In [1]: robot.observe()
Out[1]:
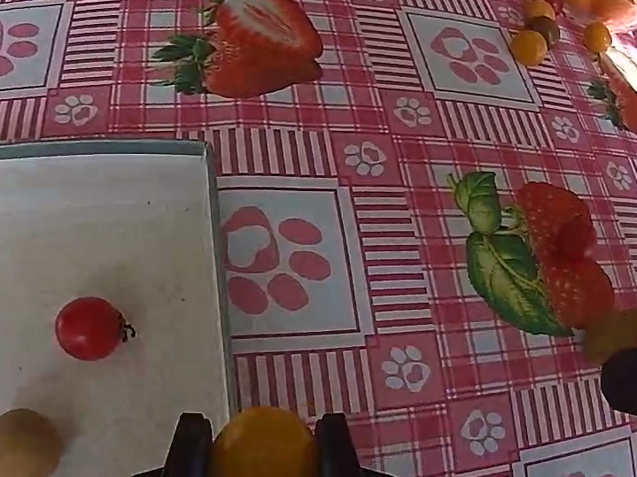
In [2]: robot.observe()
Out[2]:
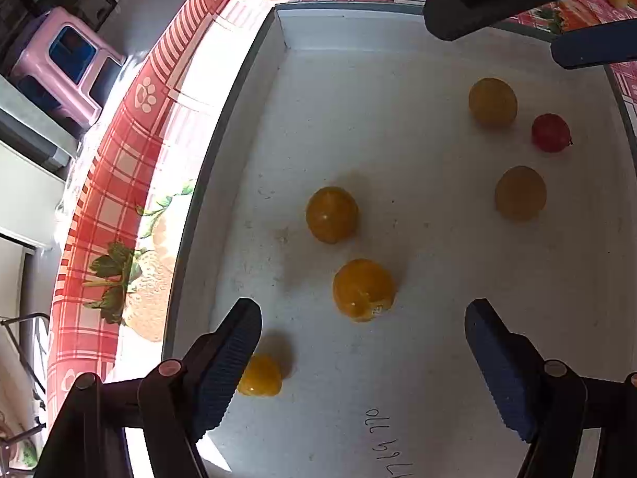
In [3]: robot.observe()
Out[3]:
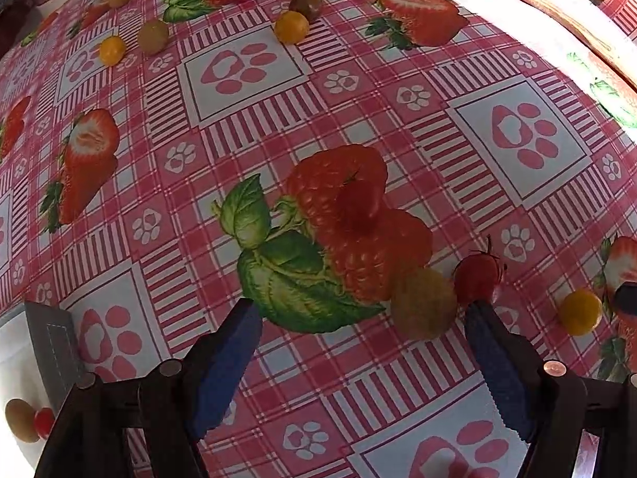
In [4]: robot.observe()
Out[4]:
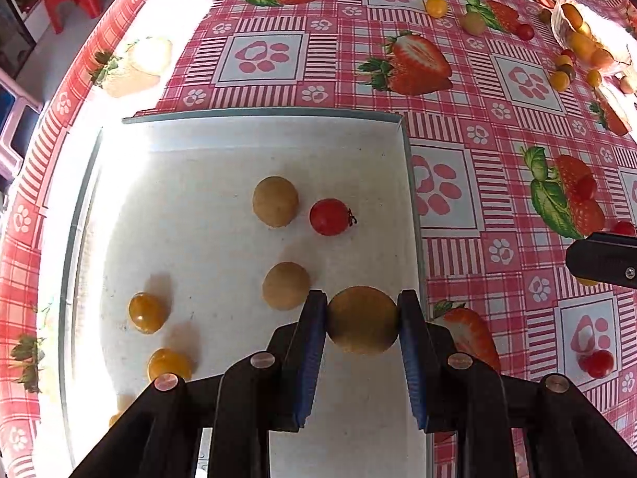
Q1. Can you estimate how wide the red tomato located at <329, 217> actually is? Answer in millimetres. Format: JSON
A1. {"result_mm": 23}

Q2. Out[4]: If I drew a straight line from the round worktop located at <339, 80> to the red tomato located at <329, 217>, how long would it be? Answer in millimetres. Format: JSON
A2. {"result_mm": 126}

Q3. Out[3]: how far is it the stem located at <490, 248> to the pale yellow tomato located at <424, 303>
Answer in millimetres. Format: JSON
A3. {"result_mm": 49}

